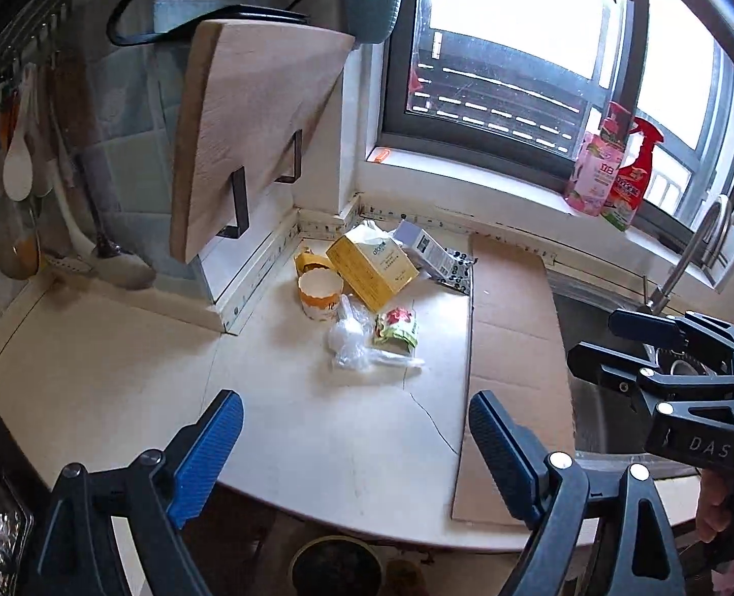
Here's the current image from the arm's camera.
Tell me how far into the scene the wooden cutting board at (252, 133) sits, measured from the camera. Answer in a sentence.
Its depth is about 25.3 cm.
Give me the depth of the white countertop at (100, 368). Tell me briefly.
Around 32.2 cm.
please estimate depth for point (314, 351)
Tell me briefly.
Looks like 38.8 cm.
Where along the depth axis is point (316, 145), counting from the camera? Answer in a sentence.
Point (316, 145) sits about 46.4 cm away.
How far is point (489, 294) from where the picture was taken? Answer in a sentence.
It's roughly 48.0 cm from the lens.
How far into the scene is point (361, 569), counting from the camera? Answer in a sentence.
It's 67.3 cm away.
Depth to point (210, 101), please. Tell me briefly.
Looks like 16.0 cm.
